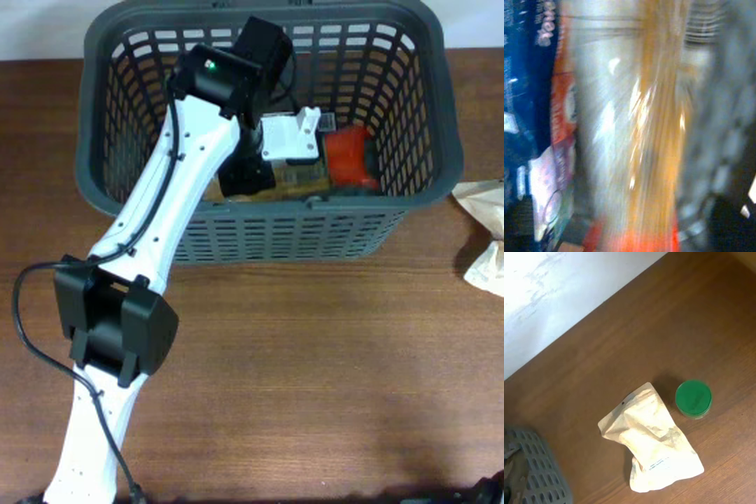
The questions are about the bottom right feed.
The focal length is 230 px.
Query: The jar at 694,398 — how wide is it in reality, in millimetres?
Result: approx. 67 millimetres
Query: Give me the range from the camera to the pouch at 652,441. Answer in millimetres.
Result: approx. 449 millimetres
Query: the depth at the jar at 694,398, in millimetres?
Result: approx. 414 millimetres
